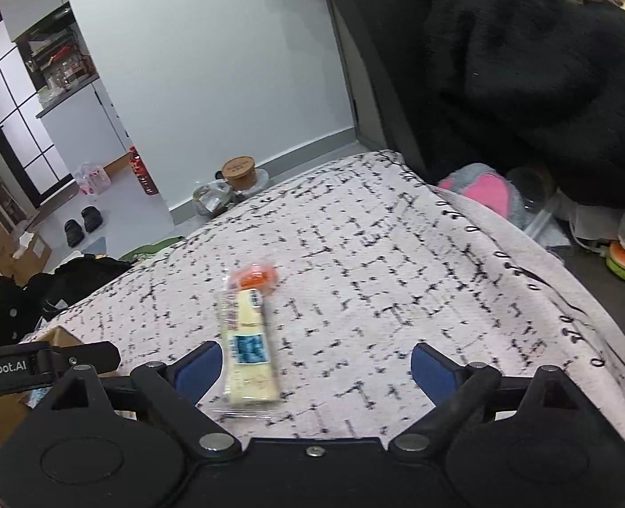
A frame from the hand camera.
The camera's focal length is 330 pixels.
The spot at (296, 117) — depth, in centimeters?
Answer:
The spot at (296, 117) sits about 134.6 cm away.
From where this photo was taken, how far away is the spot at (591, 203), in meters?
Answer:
The spot at (591, 203) sits about 0.245 m away.
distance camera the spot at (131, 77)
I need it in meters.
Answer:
Around 0.986 m.
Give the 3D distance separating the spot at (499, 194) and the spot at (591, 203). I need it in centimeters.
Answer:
approx 10.6 cm
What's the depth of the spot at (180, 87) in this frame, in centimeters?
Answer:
109.2 cm from the camera.
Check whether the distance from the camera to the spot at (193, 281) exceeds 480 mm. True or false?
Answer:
false
